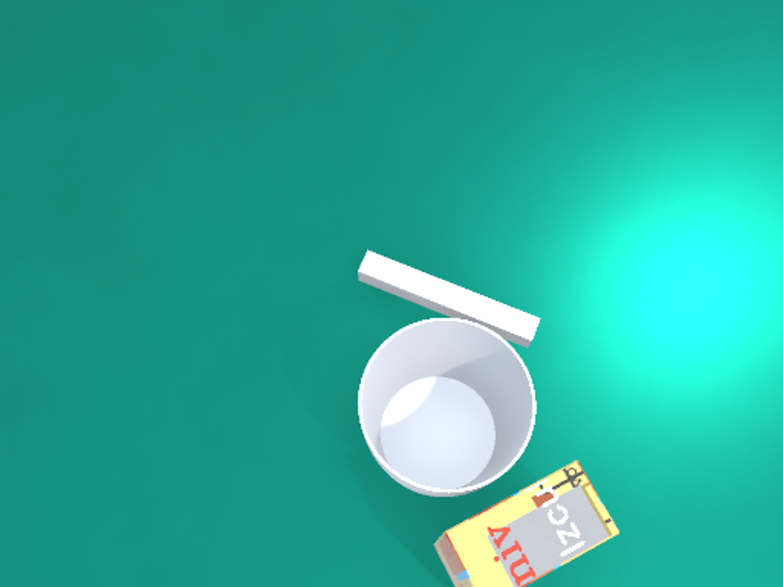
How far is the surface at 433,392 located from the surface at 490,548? 11.8 centimetres.
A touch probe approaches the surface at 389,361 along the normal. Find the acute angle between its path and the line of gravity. 85°.
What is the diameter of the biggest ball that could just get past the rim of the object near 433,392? 7.5 centimetres.
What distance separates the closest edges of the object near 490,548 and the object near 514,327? 7.3 centimetres.
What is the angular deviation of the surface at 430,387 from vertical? 90°.
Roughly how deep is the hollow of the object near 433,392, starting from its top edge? 7.3 centimetres.
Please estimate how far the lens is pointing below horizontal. 70°.
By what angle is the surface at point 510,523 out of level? 0°.
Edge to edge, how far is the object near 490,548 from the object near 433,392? 0.9 centimetres.
